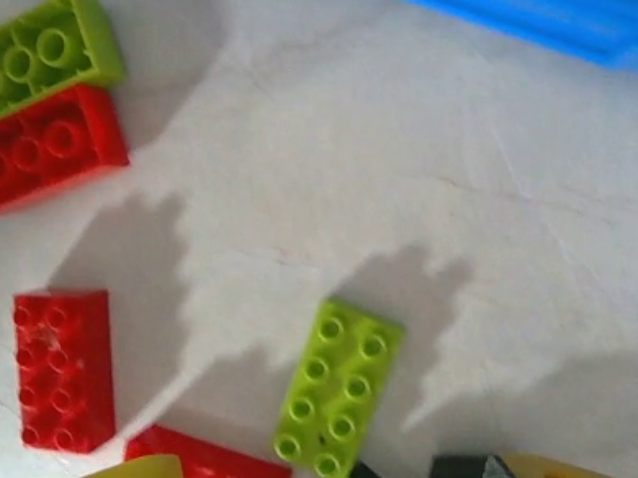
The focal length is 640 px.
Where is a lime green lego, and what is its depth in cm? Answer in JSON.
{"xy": [58, 45], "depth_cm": 24.1}
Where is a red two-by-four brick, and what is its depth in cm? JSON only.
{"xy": [61, 326], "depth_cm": 24.5}
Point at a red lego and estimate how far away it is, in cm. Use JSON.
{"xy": [64, 139], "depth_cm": 24.2}
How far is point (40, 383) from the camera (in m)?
0.255
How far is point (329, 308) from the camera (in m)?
0.231
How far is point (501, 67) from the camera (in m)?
0.217
